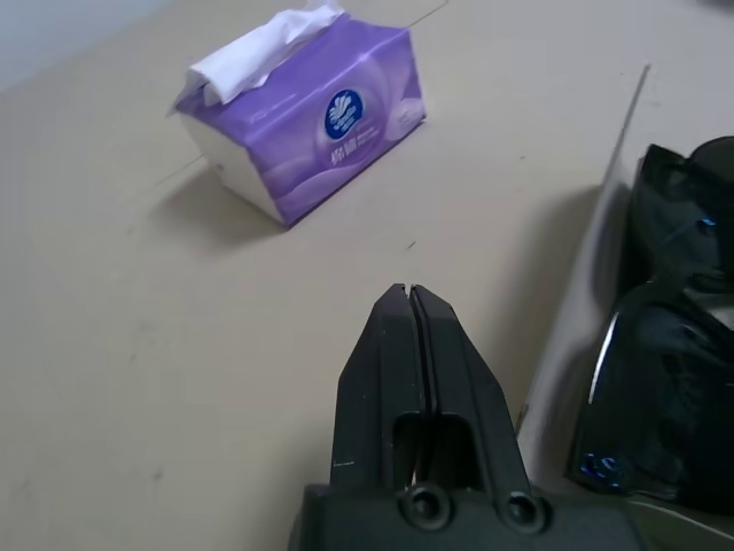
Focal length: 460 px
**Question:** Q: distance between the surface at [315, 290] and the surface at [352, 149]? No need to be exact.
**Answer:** That's roughly 9 cm.

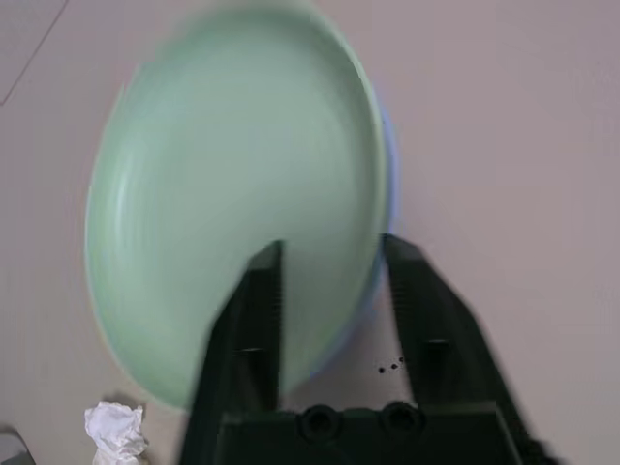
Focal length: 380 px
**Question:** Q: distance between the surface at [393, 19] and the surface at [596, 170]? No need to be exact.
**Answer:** That's roughly 11 cm.

